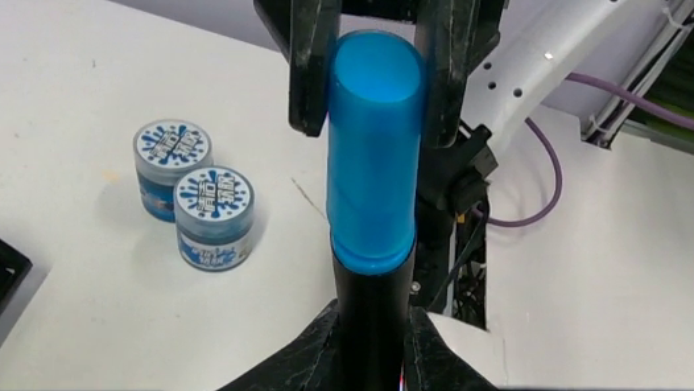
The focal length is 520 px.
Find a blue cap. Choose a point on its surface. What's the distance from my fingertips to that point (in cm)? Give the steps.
Where the fingertips would meet: pixel (376, 316), depth ≈ 14.9 cm
Blue cap: pixel (378, 91), depth ≈ 8.1 cm
Ahead = object depth − fingertip depth = 8.1 − 14.9 = -6.8 cm
Right of the fingertips ≈ 0.3 cm
Down from the fingertips ≈ -4.3 cm
Total distance = √(ahead² + right² + down²) = √((-6.8)² + 0.3² + (-4.3)²) = 8.1 cm
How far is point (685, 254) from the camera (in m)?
0.661
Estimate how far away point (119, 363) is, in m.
0.395
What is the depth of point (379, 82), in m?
0.082
